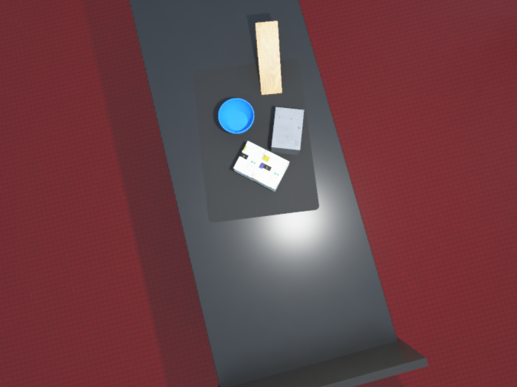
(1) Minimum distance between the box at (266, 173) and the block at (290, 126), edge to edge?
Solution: 1.2 cm
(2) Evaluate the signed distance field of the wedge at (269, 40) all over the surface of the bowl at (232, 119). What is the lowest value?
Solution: 7.3 cm
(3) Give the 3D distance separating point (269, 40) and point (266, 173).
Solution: 40.0 cm
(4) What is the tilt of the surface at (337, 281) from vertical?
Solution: 90°
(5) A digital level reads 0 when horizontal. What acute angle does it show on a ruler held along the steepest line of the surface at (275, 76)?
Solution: 32°
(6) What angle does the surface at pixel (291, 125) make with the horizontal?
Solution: 0°
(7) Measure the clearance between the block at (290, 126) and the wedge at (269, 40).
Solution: 6.9 cm
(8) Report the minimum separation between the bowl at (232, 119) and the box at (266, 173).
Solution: 3.1 cm
